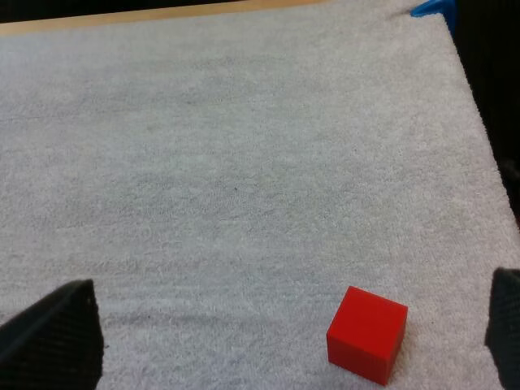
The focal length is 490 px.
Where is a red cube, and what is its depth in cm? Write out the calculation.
Position in the image: (366, 333)
Edge pixels: (351, 371), (379, 297)
Apparent size = √((379 - 351)² + (371 - 297)²) = 79 px
Real size ≈ 5.1 cm
Depth = focal length · real size / apparent size = 490 · 5.1 / 79 = 31.6 cm
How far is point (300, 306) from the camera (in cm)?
35.9
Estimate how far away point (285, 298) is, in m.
0.365
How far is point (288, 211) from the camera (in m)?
0.420
